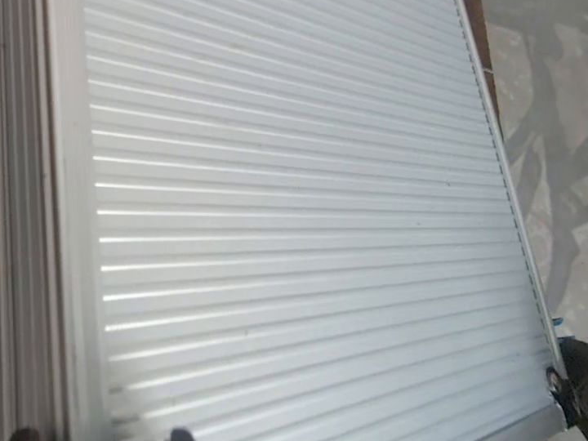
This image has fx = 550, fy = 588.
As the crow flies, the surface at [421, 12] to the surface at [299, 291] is 5.4 inches.
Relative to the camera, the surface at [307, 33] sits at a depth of 6.5 inches.
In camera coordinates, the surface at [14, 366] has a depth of 3.9 inches.
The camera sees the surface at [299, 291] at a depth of 5.6 inches.
